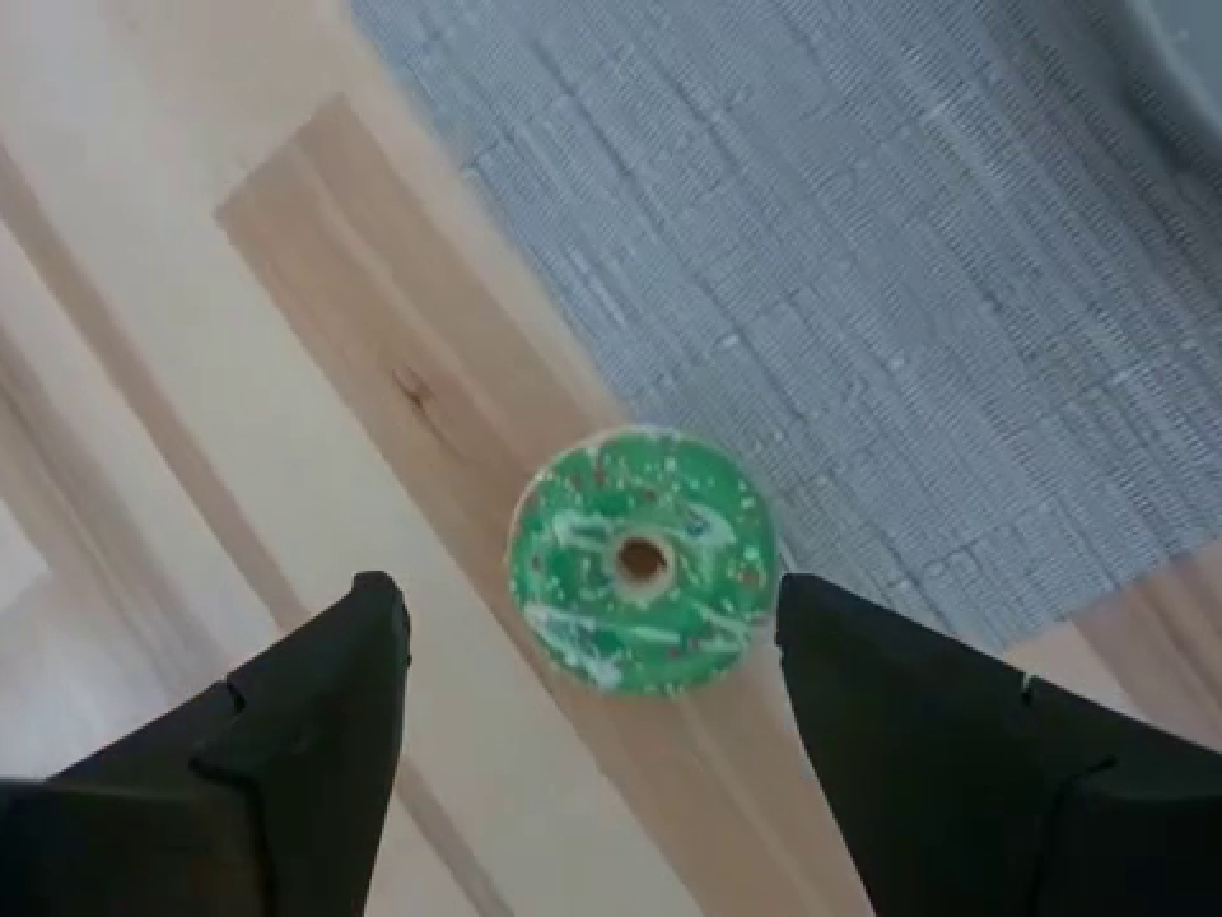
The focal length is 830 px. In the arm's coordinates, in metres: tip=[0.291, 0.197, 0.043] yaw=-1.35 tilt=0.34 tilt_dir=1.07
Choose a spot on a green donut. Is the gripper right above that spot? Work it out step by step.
Green donut: at (642, 538)
Where the gripper would land: (632, 543)
Offset right in the image ~ 0.001 m
Offset up in the image ~ 0.000 m
Image right, in the arm's axes = (cos(yaw), sin(yaw)) = (cos(-1.35), sin(-1.35)) = (0.219, -0.976)
Image up, in the arm's axes = (-sin(yaw), cos(yaw)) = (0.976, 0.219)
Move = offset right * image right + offset up * image up = 0.001 * (0.219, -0.976) + 0.000 * (0.976, 0.219) = (0.000, -0.001) m
Goal = tip + move = (0.291, 0.197) + (0.000, -0.001) = (0.291, 0.196) m
Length of the move = sqrt(0.000**2 + (-0.001)**2) = 0.001 m
Lined up (within 0.02 m)? 0.001 < 0.02, so yes
